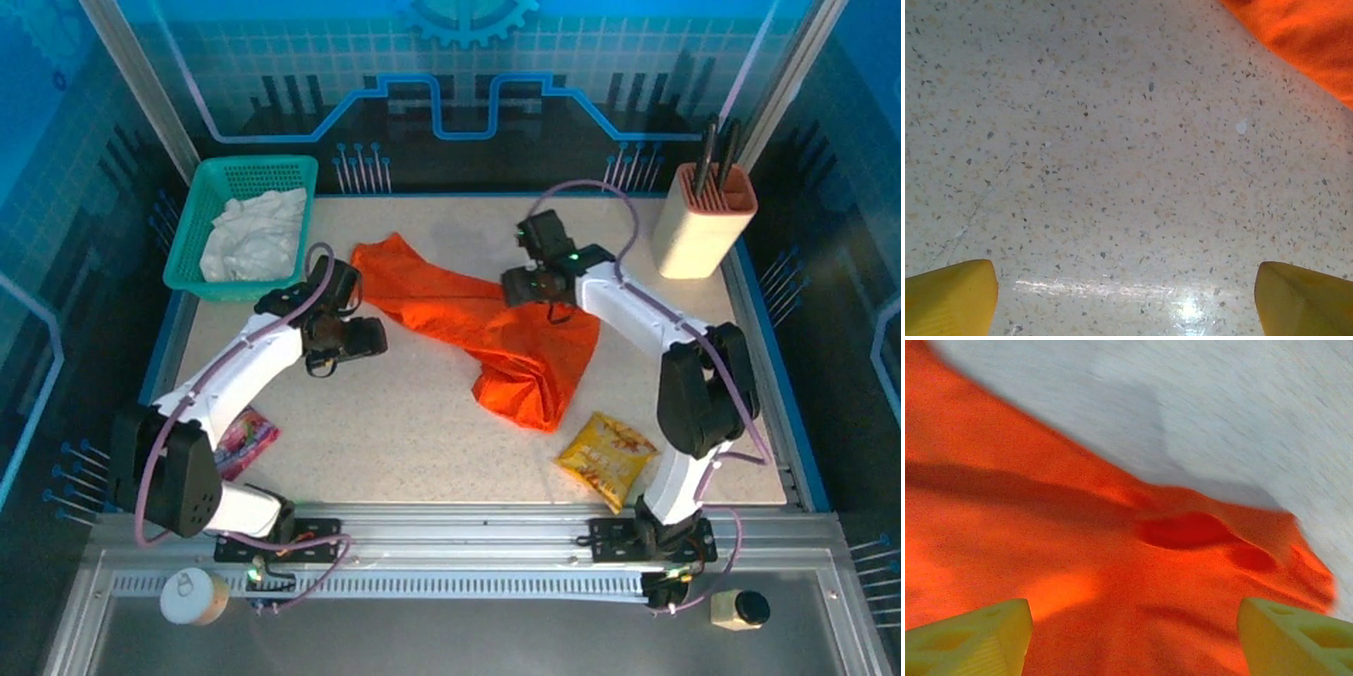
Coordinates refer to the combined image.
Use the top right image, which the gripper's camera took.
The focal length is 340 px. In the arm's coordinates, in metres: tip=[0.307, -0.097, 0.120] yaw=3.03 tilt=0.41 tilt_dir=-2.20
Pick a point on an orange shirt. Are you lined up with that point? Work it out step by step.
Orange shirt: pixel (1311, 25)
Where the gripper would land: (1086, 191)
Offset right in the image ≈ 0.123 m
Offset up in the image ≈ 0.094 m
Image right, in the arm's axes = (cos(yaw), sin(yaw)) = (cos(3.03), sin(3.03)) = (-0.994, 0.111)
Image up, in the arm's axes = (-sin(yaw), cos(yaw)) = (-0.111, -0.994)
Move = offset right * image right + offset up * image up = 0.123 * (-0.994, 0.111) + 0.094 * (-0.111, -0.994) = (-0.133, -0.080) m
New position = tip + move = (0.307, -0.097) + (-0.133, -0.080) = (0.174, -0.177) m
Length of the move = sqrt((-0.133)^2 + (-0.080)^2) = 0.155 m
Lined up (within 0.02 m)? 0.155 >= 0.02, so no
